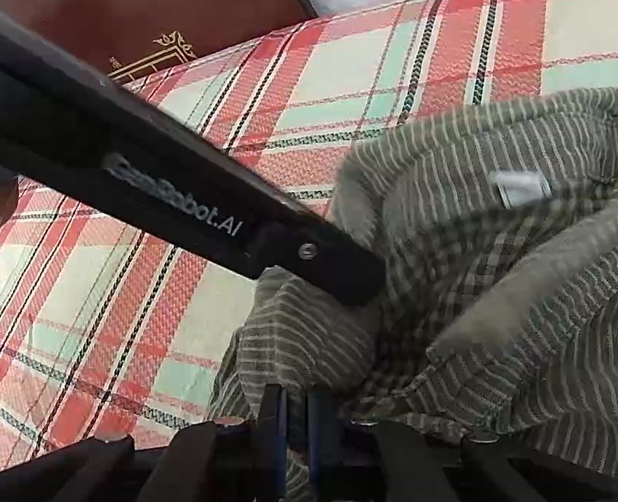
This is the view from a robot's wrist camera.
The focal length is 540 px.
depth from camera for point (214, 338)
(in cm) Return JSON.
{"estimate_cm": 30.2}
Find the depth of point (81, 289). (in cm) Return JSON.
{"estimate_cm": 42.0}
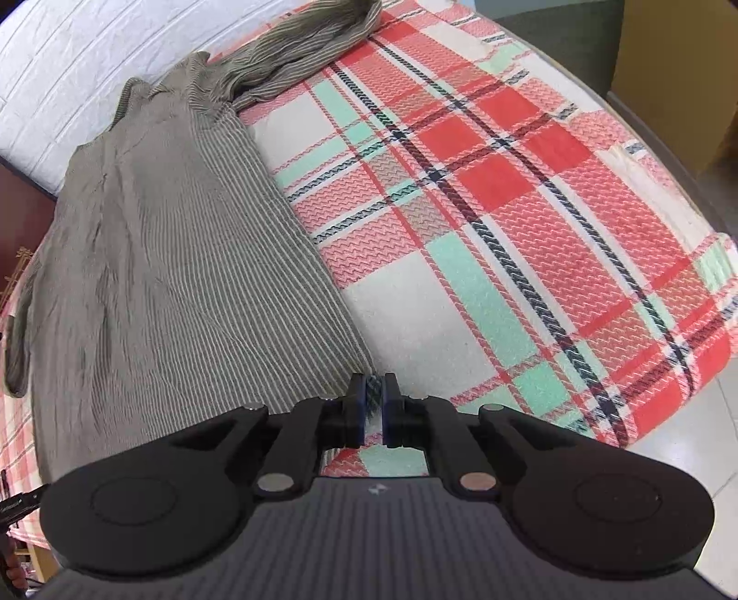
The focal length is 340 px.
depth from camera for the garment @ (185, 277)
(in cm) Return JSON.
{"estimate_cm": 22.8}
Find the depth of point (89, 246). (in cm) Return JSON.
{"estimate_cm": 31.3}
